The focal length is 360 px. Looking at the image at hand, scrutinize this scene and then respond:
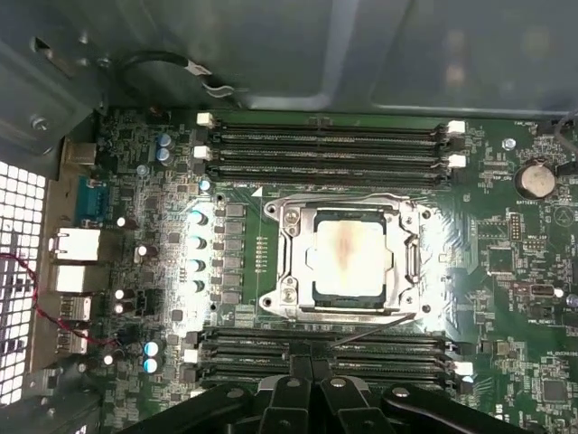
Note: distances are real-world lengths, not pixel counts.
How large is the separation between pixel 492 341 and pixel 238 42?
0.218 m

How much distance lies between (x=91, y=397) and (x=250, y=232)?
13.4cm

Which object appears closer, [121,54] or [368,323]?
[121,54]

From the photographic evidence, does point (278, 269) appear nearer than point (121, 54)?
No

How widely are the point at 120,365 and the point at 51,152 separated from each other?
0.424 feet

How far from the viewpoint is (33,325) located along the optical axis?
181 mm

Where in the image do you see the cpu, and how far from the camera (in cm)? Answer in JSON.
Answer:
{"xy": [348, 258], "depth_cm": 21.0}

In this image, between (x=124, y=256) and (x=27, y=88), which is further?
(x=124, y=256)

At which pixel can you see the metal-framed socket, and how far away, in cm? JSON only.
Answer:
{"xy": [286, 261], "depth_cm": 21.5}

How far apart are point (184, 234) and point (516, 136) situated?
0.219 metres

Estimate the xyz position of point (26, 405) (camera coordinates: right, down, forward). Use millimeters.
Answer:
(-131, 92, 177)

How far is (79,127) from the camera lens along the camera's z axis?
21.2cm

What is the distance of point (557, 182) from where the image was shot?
0.221m

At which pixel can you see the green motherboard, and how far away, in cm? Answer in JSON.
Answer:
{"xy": [505, 271], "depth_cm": 21.6}

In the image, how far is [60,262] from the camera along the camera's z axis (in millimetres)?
193

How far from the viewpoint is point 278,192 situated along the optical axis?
22.4 centimetres

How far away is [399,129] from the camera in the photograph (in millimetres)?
223

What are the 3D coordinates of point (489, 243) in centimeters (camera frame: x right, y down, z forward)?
(12.4, 1.4, 21.8)

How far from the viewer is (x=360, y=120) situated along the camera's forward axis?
0.227m

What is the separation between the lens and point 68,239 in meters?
0.192
